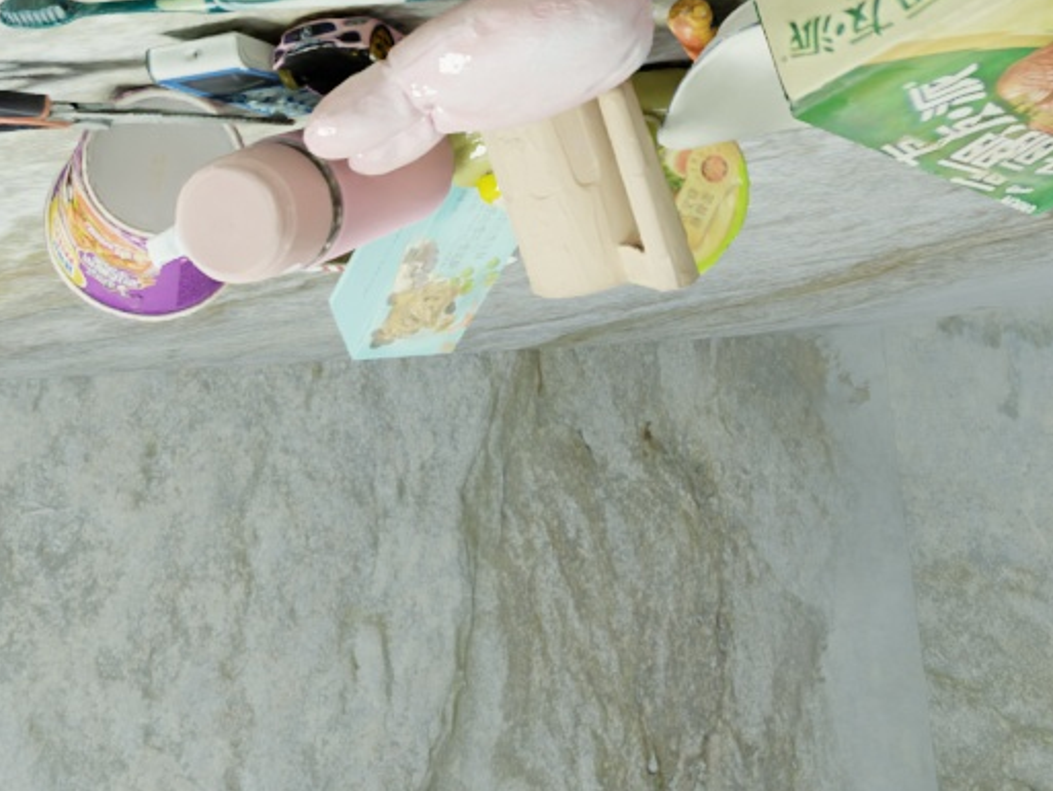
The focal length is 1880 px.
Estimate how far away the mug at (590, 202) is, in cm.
92.7
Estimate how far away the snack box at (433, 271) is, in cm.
115.5
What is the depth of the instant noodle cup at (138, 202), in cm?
97.4
